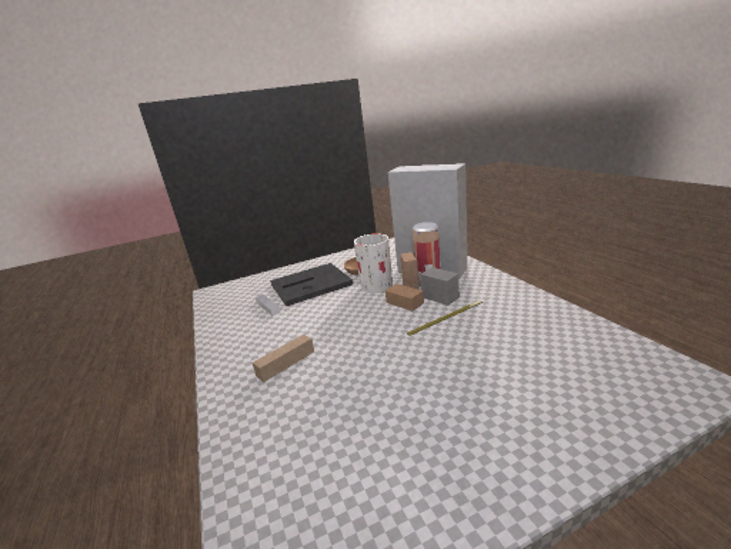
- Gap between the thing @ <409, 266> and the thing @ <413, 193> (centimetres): 5
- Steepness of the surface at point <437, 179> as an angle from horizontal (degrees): 90
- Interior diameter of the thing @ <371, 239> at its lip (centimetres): 7
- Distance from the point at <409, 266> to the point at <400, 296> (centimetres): 7
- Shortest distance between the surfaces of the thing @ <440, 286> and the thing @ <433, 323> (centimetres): 3
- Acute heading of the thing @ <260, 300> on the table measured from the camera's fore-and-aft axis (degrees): 33
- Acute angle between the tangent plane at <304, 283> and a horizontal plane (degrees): 0
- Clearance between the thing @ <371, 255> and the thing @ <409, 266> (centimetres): 2
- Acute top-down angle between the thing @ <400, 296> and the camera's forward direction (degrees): 43
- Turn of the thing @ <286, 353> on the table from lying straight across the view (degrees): 44
